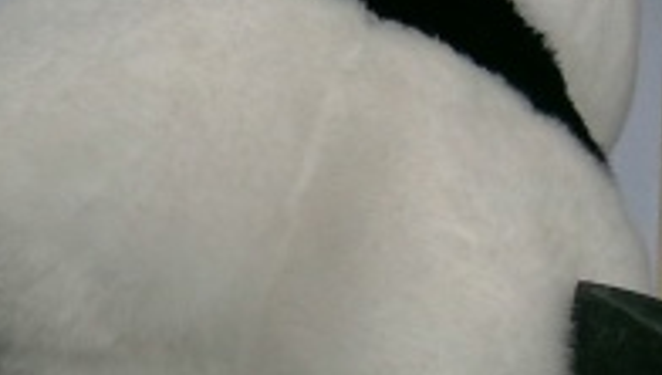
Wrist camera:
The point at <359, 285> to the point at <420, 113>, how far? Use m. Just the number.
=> 0.028
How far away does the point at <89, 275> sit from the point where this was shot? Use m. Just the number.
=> 0.086
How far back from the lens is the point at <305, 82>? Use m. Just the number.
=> 0.102
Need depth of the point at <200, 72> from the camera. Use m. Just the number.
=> 0.099
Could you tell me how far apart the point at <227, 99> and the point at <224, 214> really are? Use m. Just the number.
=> 0.016
